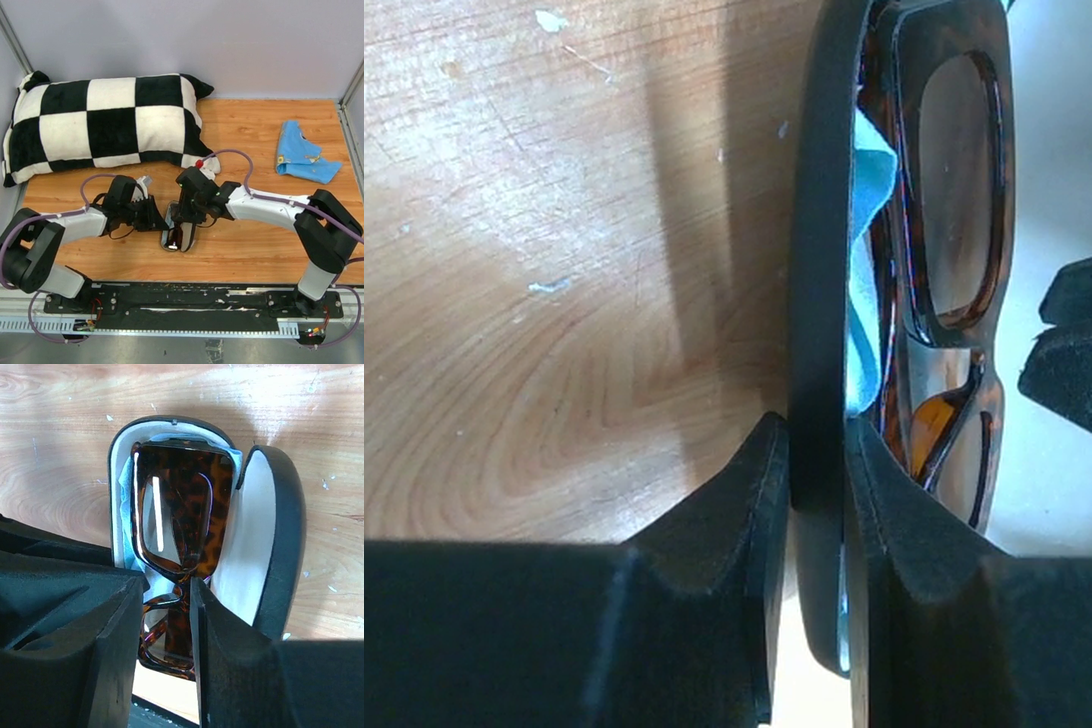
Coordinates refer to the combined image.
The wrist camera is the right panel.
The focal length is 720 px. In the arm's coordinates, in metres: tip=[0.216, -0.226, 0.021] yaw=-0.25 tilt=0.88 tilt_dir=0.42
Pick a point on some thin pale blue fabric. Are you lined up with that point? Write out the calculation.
Thin pale blue fabric: at (864, 245)
Going straight down, the gripper lands at: (771, 399)
Gap right in the picture: about -0.001 m
Gap up in the picture: about 0.040 m
Picture right, in the arm's axes = (cos(yaw), sin(yaw)) = (cos(-0.25), sin(-0.25)) = (0.969, -0.247)
Picture up, in the arm's axes = (-sin(yaw), cos(yaw)) = (0.247, 0.969)
Move = gap right * picture right + gap up * picture up = -0.001 * (0.969, -0.247) + 0.040 * (0.247, 0.969) = (0.009, 0.039) m
Target = tip + move = (0.216, -0.226) + (0.009, 0.039) = (0.225, -0.187) m
Length of the move = sqrt(0.009^2 + 0.039^2) = 0.040 m
Lined up (within 0.02 m)? 0.040 >= 0.02, so no
